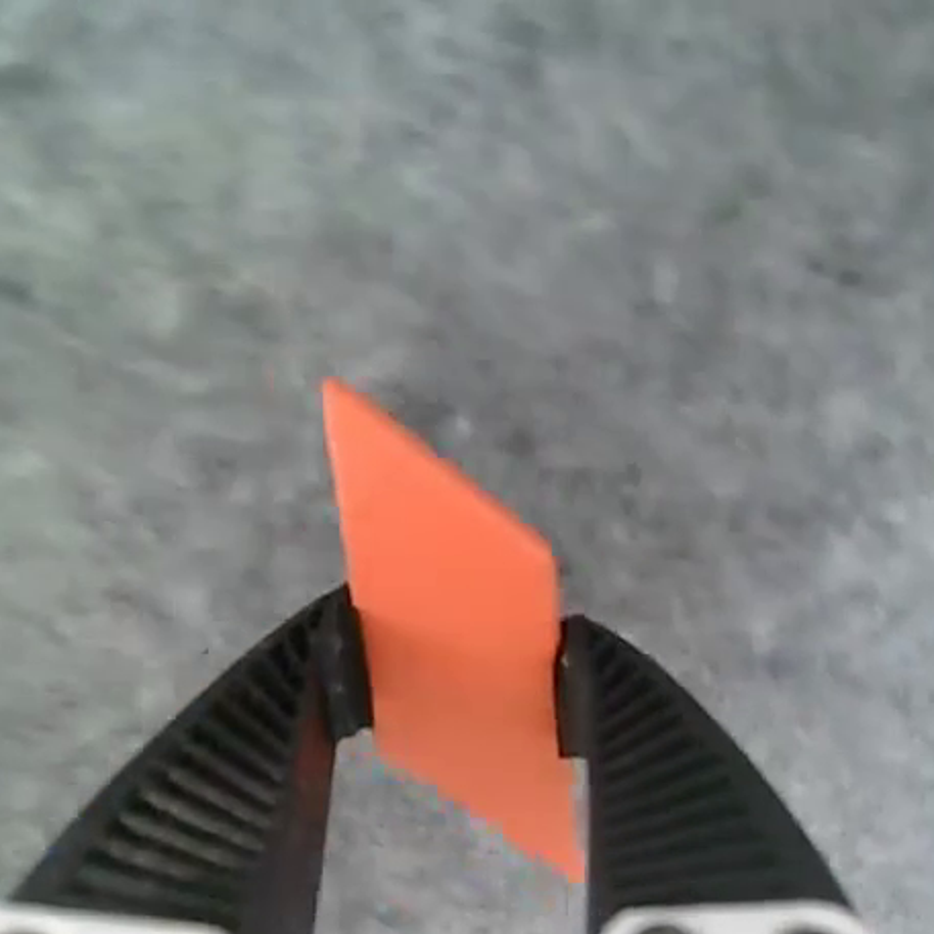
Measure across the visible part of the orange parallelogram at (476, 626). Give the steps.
True size ~ 2.7 cm
Edge pixels: (364, 644), (558, 614)
Apparent size = sqrt((558 - 364)**2 + (644 - 614)**2) = 196 px
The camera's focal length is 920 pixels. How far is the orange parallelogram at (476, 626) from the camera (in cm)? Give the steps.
Distance = focal length * true size / apparent size = 920 * 2.7 / 196 = 12.7 cm
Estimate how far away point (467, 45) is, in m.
0.120
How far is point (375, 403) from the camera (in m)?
0.133
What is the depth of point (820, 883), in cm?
8.2
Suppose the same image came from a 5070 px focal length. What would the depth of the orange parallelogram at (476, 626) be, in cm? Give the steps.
Distance = focal length * true size / apparent size = 5070 * 2.7 / 196 = 69.8 cm
